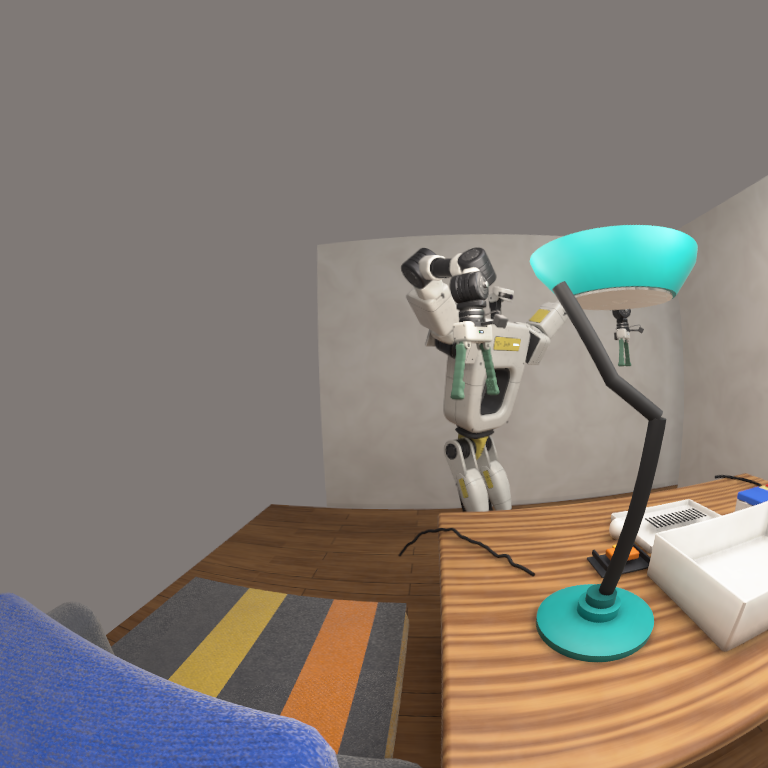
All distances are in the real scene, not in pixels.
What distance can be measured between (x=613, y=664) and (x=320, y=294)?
3.437 meters

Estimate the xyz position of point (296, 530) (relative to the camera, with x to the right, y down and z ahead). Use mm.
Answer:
(-741, 1241, 2868)

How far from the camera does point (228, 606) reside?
41.31 inches

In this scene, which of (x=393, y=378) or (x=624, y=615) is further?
(x=393, y=378)

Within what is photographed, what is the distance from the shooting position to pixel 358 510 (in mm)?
3353

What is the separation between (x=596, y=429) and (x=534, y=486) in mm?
829

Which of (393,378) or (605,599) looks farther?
(393,378)

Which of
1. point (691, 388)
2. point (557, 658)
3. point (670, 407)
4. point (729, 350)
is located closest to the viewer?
point (557, 658)

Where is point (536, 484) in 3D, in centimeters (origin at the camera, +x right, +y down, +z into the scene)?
(146.4, 96.5, 321.3)

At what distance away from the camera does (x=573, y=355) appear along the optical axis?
10.294 ft

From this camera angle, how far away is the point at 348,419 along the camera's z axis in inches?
134.36

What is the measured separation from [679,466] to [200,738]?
4.431 meters

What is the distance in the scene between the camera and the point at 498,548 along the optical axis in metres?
1.046

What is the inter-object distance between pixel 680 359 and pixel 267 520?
4.466m

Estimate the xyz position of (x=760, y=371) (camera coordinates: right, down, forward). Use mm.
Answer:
(2757, -92, 1654)

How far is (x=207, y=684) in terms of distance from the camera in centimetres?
65.5

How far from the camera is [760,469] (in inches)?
63.35

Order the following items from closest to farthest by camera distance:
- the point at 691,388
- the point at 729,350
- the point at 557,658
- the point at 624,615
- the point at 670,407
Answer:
the point at 557,658, the point at 624,615, the point at 729,350, the point at 691,388, the point at 670,407

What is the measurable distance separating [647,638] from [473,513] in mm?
909

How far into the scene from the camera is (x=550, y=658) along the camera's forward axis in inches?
20.56

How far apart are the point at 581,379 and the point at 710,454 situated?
4.821 feet

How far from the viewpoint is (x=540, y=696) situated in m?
0.428

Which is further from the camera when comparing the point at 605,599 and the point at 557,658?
the point at 605,599
